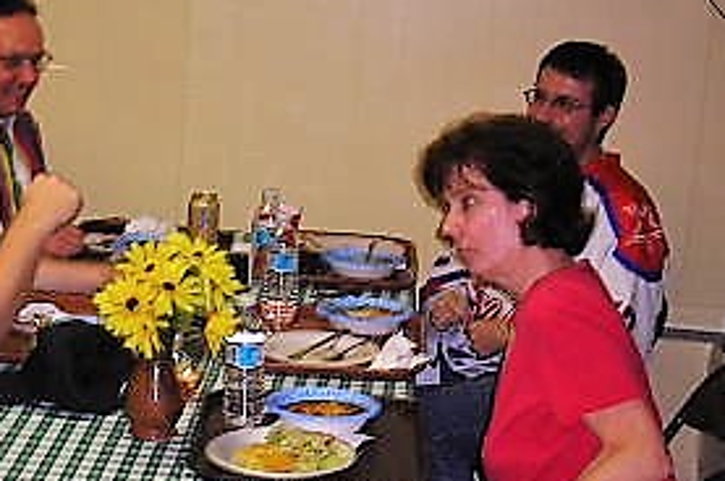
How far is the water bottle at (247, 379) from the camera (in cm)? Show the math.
Edges: (244, 329), (244, 426)
Physical size ≈ 15.5 cm
Apparent size = 426 − 329 = 97 px
Focal length ≈ 1840 px
Depth = focal length × physical size / apparent size = 1840 × 15.5 / 97 = 294.0 cm
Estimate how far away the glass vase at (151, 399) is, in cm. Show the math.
Edges: (154, 357), (154, 442)
Physical size ≈ 13.5 cm
Apparent size = 442 − 357 = 85 px
Depth = focal length × physical size / apparent size = 1840 × 13.5 / 85 = 292.2 cm
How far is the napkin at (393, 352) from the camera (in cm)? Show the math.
Edges: (371, 359), (425, 359)
Physical size ≈ 9.7 cm
Apparent size = 425 − 371 = 54 px
Depth = focal length × physical size / apparent size = 1840 × 9.7 / 54 = 330.5 cm
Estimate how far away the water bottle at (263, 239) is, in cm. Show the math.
Edges: (268, 188), (258, 291)
Physical size ≈ 22.1 cm
Apparent size = √((268 − 258)² + (291 − 188)²) = 103 px
Depth = focal length × physical size / apparent size = 1840 × 22.1 / 103 = 394.8 cm
